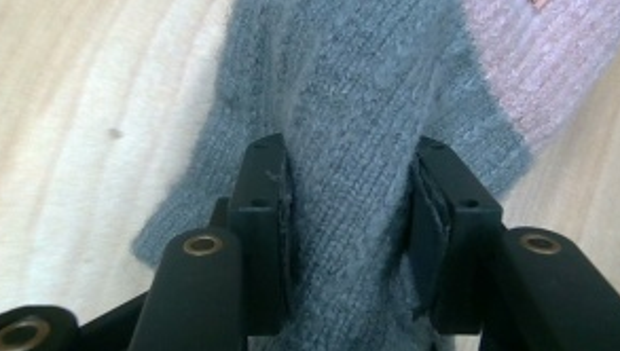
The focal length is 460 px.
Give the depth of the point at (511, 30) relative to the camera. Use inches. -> approx. 3.9 inches
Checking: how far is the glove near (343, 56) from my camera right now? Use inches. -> approx. 3.6 inches
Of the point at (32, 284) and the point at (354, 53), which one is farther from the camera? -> the point at (32, 284)
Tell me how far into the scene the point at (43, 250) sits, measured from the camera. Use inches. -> approx. 5.6 inches
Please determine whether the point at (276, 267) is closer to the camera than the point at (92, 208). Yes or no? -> yes
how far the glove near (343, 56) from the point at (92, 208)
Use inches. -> approx. 3.9 inches
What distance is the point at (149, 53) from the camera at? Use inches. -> approx. 6.2 inches
